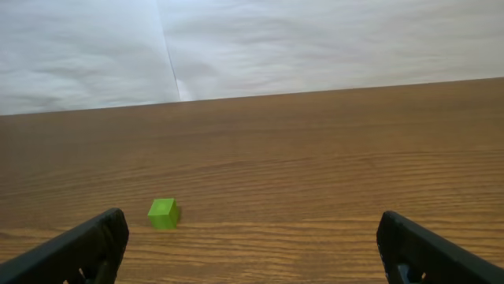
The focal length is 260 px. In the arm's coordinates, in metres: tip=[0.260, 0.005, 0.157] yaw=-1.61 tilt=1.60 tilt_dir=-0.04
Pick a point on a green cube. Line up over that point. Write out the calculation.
Green cube: at (164, 213)
Spot straight below the gripper: below the image
Gap right in the image: about -0.131 m
Gap up in the image: about 0.138 m
Image right, in the arm's axes = (cos(yaw), sin(yaw)) = (cos(-1.61), sin(-1.61)) = (-0.039, -0.999)
Image up, in the arm's axes = (-sin(yaw), cos(yaw)) = (0.999, -0.039)
Move = gap right * image right + gap up * image up = -0.131 * (-0.039, -0.999) + 0.138 * (0.999, -0.039) = (0.143, 0.125) m
New position = tip + move = (0.260, 0.005) + (0.143, 0.125) = (0.403, 0.130) m
Length of the move = sqrt(0.143^2 + 0.125^2) = 0.190 m
Lined up already (within 0.02 m)? 0.190 >= 0.02, so no
